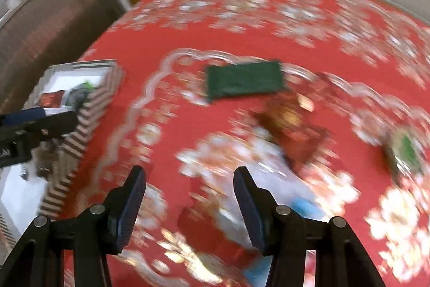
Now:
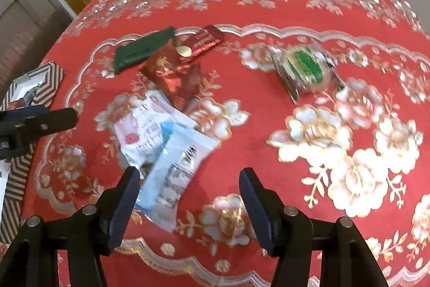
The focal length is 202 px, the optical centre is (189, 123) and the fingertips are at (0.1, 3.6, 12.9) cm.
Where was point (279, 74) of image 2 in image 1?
[387, 154]
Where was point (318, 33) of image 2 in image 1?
[409, 109]
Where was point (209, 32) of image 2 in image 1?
[325, 84]
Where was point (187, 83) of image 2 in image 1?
[314, 149]
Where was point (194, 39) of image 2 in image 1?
[308, 86]
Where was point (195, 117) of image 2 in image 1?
[313, 187]
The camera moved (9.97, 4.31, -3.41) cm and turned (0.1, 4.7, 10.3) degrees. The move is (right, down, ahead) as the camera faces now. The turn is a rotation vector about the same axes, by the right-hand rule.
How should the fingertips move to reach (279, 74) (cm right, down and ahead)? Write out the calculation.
Match in image 1: (387, 154)
Lens distortion: too large to triangulate
Estimated depth: about 16.7 cm
Right of the camera: about 8.3 cm
Down from the camera: about -4.5 cm
Offset = (right, down, depth) - fingertips = (8.3, -4.5, 16.7) - (0.1, 3.6, 12.9) = (8.2, -8.1, 3.8) cm
Would the fingertips close on that exact spot? no
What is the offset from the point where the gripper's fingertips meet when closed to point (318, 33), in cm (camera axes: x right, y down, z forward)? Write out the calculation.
Match in image 1: (409, 109)
Lens distortion: too large to triangulate
Estimated depth: about 19.0 cm
Right of the camera: about 15.7 cm
Down from the camera: about -10.8 cm
Offset = (right, down, depth) - fingertips = (15.7, -10.8, 19.0) - (0.1, 3.6, 12.9) = (15.6, -14.4, 6.1) cm
Would the fingertips close on that exact spot? no
